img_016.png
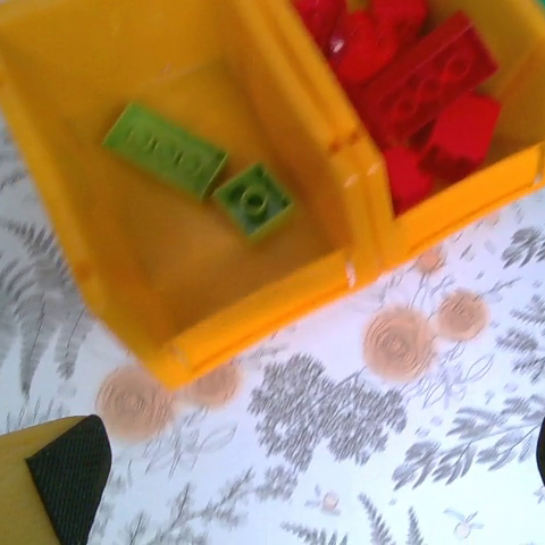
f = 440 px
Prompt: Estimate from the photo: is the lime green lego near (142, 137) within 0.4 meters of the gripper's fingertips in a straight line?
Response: yes

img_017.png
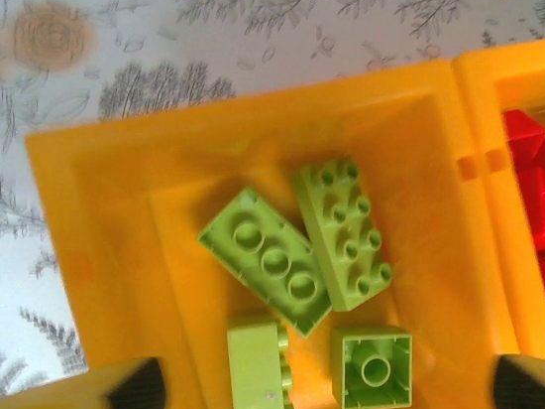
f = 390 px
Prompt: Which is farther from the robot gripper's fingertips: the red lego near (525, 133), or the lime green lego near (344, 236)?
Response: the red lego

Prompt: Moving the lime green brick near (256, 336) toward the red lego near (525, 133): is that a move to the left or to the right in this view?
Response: right

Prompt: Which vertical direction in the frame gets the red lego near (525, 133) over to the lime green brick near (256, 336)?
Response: down

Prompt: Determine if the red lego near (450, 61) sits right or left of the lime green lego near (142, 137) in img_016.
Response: right

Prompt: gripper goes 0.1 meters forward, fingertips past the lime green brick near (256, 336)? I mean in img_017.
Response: yes

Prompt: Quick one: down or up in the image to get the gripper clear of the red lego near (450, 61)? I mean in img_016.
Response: down

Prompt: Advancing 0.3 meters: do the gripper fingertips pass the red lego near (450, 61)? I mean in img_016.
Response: yes

